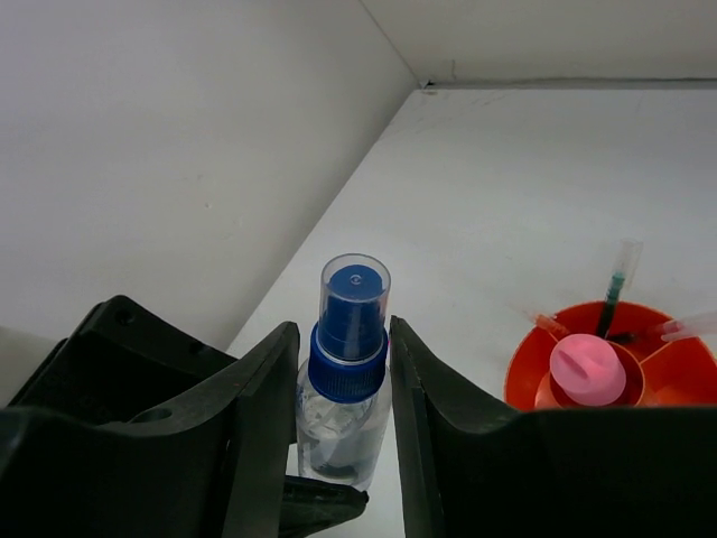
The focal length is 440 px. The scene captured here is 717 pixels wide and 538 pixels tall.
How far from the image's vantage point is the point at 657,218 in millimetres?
456

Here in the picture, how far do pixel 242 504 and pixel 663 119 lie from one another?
24.03 inches

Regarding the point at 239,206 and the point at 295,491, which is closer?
the point at 295,491

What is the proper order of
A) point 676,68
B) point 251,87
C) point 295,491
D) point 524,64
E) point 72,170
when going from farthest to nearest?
point 251,87 → point 524,64 → point 72,170 → point 676,68 → point 295,491

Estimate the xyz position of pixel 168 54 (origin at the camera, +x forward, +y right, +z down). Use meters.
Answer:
(0.647, -0.284, -0.321)

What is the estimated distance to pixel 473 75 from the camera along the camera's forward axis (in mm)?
774

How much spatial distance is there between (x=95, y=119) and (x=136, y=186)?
4.16 inches

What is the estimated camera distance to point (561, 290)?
479 mm

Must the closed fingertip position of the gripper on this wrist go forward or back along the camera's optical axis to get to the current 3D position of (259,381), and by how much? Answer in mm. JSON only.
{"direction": "back", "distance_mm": 57}

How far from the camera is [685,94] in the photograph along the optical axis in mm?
507

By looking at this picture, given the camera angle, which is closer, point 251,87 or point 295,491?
point 295,491

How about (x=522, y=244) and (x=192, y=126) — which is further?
(x=192, y=126)

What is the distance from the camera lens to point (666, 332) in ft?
1.019

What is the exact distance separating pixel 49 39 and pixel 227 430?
0.707 m

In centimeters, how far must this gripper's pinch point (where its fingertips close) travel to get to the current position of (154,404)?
10.1

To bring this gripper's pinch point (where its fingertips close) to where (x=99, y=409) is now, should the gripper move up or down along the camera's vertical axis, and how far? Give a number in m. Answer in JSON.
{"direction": "down", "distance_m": 0.035}

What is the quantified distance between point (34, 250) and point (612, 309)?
2.377 ft

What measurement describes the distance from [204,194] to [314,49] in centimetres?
31.5

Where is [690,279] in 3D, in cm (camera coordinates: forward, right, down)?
(40.9, 30.8, 0.7)

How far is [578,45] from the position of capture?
1.924 ft

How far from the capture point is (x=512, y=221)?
566mm

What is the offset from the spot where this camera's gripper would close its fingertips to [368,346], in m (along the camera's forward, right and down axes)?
(-0.033, 0.007, 0.000)

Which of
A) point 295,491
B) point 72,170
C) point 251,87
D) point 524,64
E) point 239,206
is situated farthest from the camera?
point 239,206

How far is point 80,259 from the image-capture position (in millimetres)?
663

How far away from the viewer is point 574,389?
0.282 meters

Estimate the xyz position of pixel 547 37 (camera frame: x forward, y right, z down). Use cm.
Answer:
(60.7, 25.9, -32.5)

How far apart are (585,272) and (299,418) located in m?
0.426
